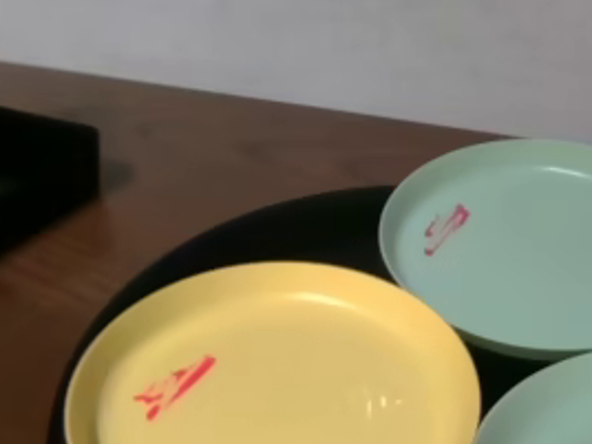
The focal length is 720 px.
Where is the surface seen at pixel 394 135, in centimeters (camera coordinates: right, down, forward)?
(8.5, -7.4, 61.3)

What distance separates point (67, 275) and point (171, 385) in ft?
0.450

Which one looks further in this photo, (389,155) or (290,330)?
(389,155)

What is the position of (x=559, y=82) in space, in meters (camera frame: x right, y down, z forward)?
(0.212, -0.112, 0.566)

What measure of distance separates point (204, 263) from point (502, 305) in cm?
17.1

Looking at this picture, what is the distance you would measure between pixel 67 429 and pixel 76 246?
190 mm

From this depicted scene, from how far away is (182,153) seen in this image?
23.56 inches

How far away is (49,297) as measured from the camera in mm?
431

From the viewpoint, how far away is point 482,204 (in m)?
0.451

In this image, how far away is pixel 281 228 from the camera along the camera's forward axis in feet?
1.496

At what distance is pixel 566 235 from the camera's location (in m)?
0.423

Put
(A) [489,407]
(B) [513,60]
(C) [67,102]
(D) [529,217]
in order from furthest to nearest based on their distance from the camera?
(C) [67,102] → (B) [513,60] → (D) [529,217] → (A) [489,407]

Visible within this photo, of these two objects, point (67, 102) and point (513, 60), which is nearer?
point (513, 60)

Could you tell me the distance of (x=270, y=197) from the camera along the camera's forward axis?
528 mm

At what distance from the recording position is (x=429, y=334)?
1.180 ft

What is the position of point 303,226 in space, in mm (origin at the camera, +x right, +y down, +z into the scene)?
(6, 3, 459)

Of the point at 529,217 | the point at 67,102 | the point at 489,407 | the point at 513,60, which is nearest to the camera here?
the point at 489,407

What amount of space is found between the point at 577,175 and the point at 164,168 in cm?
31.0

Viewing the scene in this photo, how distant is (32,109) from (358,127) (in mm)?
321

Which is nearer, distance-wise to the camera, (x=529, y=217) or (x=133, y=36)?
(x=529, y=217)

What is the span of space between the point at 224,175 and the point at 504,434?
32.3 centimetres

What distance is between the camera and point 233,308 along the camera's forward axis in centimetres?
39.3

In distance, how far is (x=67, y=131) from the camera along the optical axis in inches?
20.72
